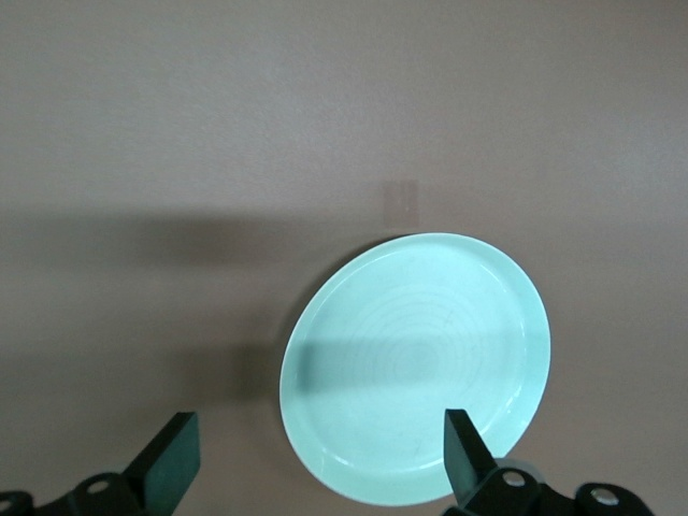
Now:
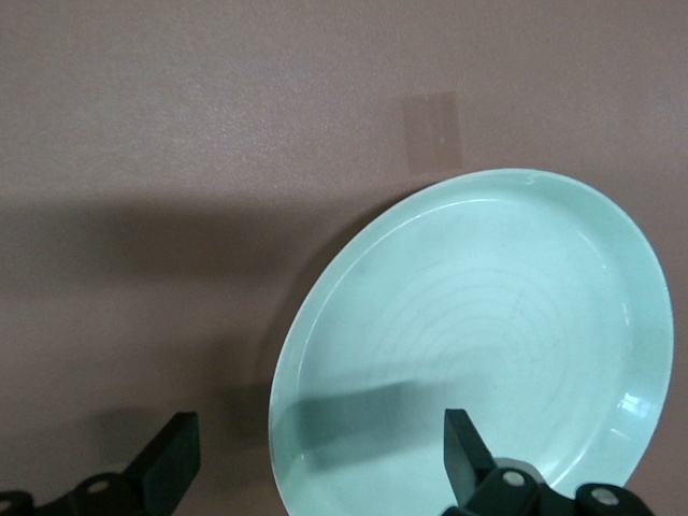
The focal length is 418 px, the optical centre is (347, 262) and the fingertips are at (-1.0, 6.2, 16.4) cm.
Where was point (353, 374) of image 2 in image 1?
[335, 351]
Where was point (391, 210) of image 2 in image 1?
[371, 250]
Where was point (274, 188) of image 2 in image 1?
[296, 228]
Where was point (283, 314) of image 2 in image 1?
[295, 308]
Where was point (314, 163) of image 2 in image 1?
[322, 216]
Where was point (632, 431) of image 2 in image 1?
[521, 413]
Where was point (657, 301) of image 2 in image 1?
[541, 326]
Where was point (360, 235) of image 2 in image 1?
[349, 264]
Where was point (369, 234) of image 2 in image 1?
[355, 264]
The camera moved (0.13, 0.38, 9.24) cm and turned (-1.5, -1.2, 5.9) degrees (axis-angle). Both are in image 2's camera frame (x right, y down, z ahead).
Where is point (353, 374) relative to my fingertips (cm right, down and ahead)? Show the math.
Match in image 1: (335, 351)
Lens distortion: small
With the camera's turn undone = (335, 351) rotated by (1.5, 1.2, -5.9) degrees = (352, 340)
Disparity in y = 340 - 374 = -34 px
Pixels from centre = 340 - 262 = 78 px
Depth = (focal length × move down - pixels from centre × move ahead) / disparity = (418 × 0.38 - 78 × 9.24) / (-34) = (158.84 - 720.72) / (-34) = -561.88 / (-34) = 16.5 cm
Right of the camera = (x - centre x) × depth / focal length = (353 - 347) × 16.5 / 418 = 0.2 cm
Down from the camera = (y - centre y) × depth / focal length = (374 - 262) × 16.5 / 418 = 4.4 cm
From the fingertips = (right, down, depth) - fingertips = (0.2, 4.4, 16.5) - (-1.0, 6.2, 16.4) = (1.2, -1.8, 0.1) cm
Is that point where the fingertips would close? maybe
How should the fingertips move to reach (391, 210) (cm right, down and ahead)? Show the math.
Match in image 1: (371, 250)
Lens distortion: small
With the camera's turn undone = (371, 250) rotated by (1.5, 1.2, -5.9) degrees = (378, 236)
Disparity in y = 236 - 210 = 26 px
Pixels from centre = 236 - 262 = -26 px
Depth = (focal length × move down - pixels from centre × move ahead) / disparity = (418 × 0.38 - (-26) × 9.24) / 26 = (158.84 - (-240.24)) / 26 = 399.08 / 26 = 15.3 cm
Right of the camera = (x - centre x) × depth / focal length = (391 - 347) × 15.3 / 418 = 1.6 cm
Down from the camera = (y - centre y) × depth / focal length = (210 - 262) × 15.3 / 418 = -1.9 cm
From the fingertips = (right, down, depth) - fingertips = (1.6, -1.9, 15.3) - (-1.0, 6.2, 16.4) = (2.6, -8.1, -1.1) cm
Is that point where the fingertips would close? no
